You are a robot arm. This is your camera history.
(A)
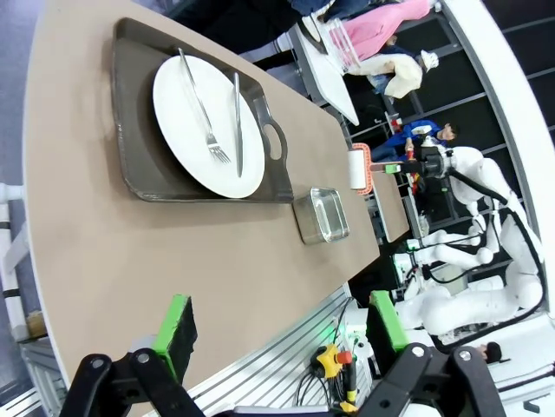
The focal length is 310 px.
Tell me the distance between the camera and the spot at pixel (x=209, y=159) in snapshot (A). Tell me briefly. I'd say 46.6 cm.
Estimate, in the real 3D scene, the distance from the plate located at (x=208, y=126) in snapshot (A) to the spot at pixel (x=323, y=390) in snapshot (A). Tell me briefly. Best guess: 79.8 cm.
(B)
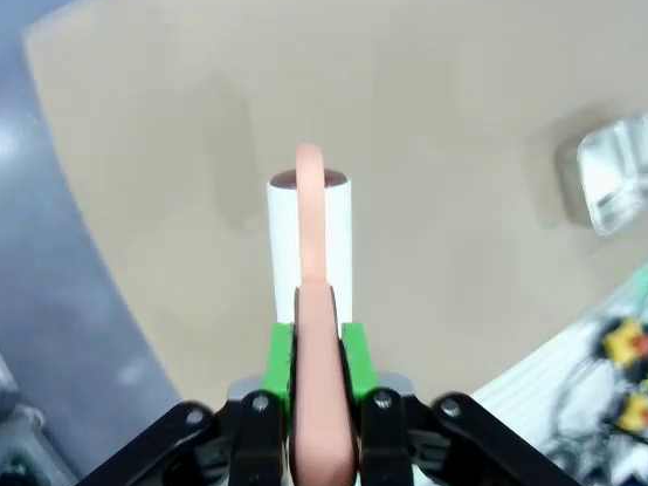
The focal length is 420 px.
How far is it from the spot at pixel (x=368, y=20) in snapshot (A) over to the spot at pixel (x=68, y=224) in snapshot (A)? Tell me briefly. Around 226.6 cm.
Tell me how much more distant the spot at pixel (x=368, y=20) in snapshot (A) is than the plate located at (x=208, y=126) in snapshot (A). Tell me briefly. It's 138.6 cm farther away.
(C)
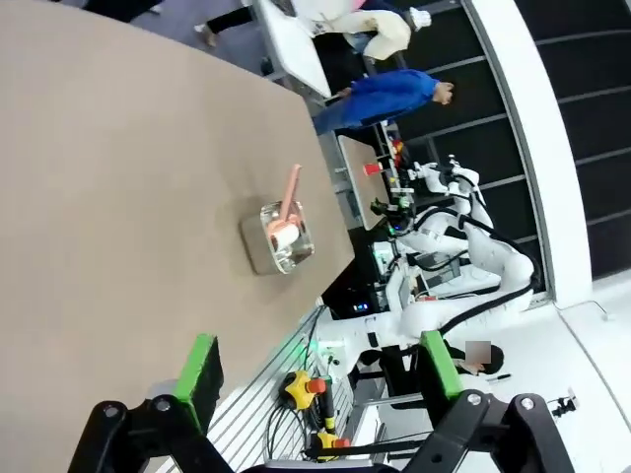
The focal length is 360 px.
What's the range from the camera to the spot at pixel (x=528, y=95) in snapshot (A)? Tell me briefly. About 326.2 cm from the camera.
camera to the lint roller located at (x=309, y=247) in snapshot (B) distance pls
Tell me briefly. It's about 18.1 cm away.
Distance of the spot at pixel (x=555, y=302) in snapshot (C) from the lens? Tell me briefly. About 408.3 cm.
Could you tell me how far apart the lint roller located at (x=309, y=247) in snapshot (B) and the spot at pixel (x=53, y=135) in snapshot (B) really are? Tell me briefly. About 33.4 cm.
